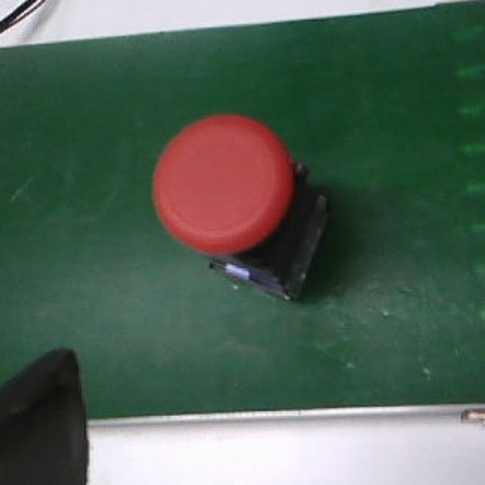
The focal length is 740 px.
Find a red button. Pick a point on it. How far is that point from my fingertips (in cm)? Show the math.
Where the fingertips would meet: pixel (345, 400), depth ≈ 11.7 cm
Red button: pixel (226, 169), depth ≈ 19.9 cm
Forward = object depth - fingertip depth = 19.9 - 11.7 = 8.2 cm
Right of the fingertips ≈ -3.0 cm
Down from the fingertips ≈ -3.9 cm
Straight-line distance = sqrt(forward^2 + right^2 + down^2) = sqrt(8.2^2 + (-3.0)^2 + (-3.9)^2) = 9.6 cm
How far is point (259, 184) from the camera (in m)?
0.196
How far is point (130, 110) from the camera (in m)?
0.289
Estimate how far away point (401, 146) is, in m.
0.270
